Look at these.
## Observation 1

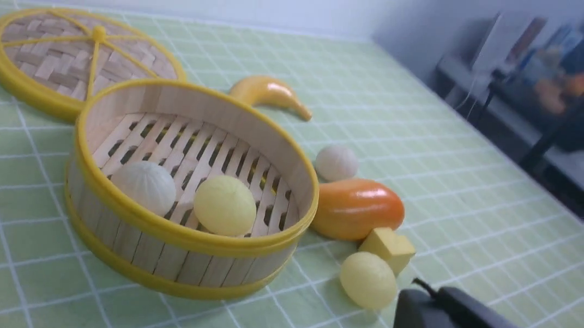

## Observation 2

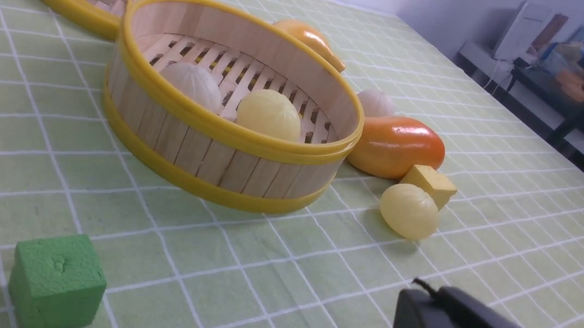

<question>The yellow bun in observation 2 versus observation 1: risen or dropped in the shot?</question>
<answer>risen</answer>
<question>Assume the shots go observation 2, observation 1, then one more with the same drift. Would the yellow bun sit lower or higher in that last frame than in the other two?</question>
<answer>lower</answer>
